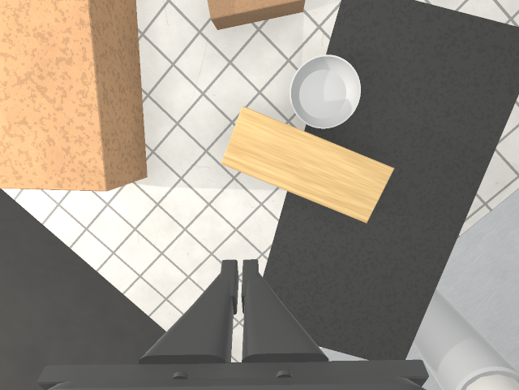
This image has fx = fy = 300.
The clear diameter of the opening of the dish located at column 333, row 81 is 7 cm.
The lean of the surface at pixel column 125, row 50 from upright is 0°.
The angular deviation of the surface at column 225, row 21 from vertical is 0°.
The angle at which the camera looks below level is 77°.
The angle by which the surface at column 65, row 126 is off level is 0°.
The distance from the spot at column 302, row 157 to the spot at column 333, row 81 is 10 cm.
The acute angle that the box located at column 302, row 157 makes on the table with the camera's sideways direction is 22°.
